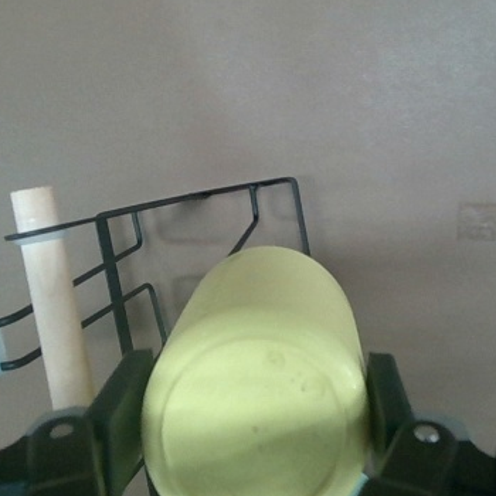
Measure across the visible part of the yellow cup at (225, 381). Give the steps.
Real size ≈ 5.5 cm
Opposite edges: (149, 381), (363, 381)
Size in the image = 363 − 149 = 214 px
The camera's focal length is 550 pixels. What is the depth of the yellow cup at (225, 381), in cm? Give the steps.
Depth = focal length × real size ÷ size in the image = 550 × 5.5 ÷ 214 = 14.1 cm
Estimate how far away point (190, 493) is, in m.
0.138
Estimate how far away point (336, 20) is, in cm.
33.4
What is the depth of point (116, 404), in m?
0.125
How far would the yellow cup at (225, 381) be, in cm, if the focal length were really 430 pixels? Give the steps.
Depth = focal length × real size ÷ size in the image = 430 × 5.5 ÷ 214 = 11.1 cm
